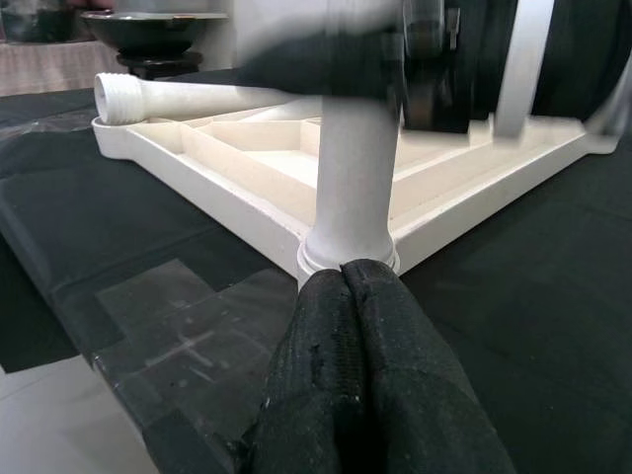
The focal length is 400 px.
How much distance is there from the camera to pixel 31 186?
0.345 meters

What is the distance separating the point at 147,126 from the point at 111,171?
0.055 meters

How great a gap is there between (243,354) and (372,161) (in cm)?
10.6

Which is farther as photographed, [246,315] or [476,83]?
[246,315]

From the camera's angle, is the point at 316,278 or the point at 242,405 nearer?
the point at 316,278

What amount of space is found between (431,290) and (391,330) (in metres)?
0.176

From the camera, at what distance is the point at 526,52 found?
0.386ft

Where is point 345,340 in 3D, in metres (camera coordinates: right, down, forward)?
(0.004, 0.017, 0.065)

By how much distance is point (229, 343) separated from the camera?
0.193 meters

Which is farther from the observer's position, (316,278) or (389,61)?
(389,61)

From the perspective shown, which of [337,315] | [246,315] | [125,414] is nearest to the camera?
[337,315]

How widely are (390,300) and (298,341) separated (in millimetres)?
21

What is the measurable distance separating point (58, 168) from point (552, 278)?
1.408ft

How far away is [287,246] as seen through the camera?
217mm

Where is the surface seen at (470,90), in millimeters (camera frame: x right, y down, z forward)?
(48, -47, 128)

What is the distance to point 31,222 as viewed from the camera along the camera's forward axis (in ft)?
0.953

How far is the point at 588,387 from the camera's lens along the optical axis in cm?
18.0

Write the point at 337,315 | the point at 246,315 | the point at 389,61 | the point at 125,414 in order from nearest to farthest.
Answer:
the point at 337,315
the point at 389,61
the point at 125,414
the point at 246,315

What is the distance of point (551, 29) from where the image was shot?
114mm

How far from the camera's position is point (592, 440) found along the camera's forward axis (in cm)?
15.8

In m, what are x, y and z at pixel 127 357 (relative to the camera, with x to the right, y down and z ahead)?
(-0.088, 0.055, 0.184)

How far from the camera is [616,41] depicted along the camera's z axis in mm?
115

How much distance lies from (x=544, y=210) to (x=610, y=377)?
0.173 metres
